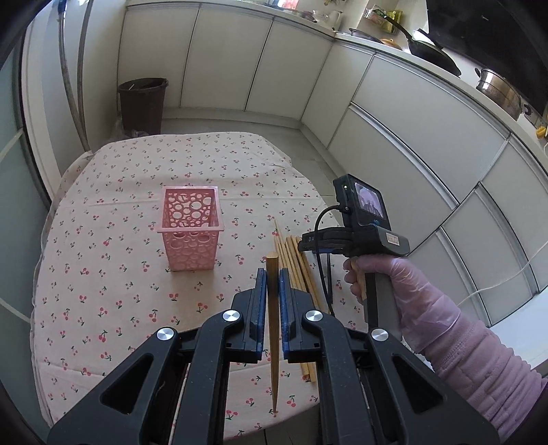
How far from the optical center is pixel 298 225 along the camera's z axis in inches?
16.46

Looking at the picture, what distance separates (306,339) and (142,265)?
0.945 ft

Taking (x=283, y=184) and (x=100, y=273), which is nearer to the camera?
(x=100, y=273)

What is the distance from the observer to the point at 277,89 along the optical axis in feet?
3.629

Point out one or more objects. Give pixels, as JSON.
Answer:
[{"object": "pink basket", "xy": [192, 228]}]

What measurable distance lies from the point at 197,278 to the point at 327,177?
0.962m

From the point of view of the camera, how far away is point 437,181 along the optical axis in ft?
1.849

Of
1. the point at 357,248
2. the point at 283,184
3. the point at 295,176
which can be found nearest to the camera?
the point at 357,248

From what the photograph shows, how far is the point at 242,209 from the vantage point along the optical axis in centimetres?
40.0

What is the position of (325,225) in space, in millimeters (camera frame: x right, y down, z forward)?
(109, 4, 441)

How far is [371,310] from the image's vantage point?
0.200 m

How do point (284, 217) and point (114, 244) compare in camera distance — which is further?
point (284, 217)

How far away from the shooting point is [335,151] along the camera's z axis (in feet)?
3.513

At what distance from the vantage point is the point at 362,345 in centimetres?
6.5

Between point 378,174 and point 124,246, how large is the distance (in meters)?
0.915

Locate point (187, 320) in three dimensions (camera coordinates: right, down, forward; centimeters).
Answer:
(-11.5, 12.9, 24.1)

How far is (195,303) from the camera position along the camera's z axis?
0.859ft

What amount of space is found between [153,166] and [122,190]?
91 mm
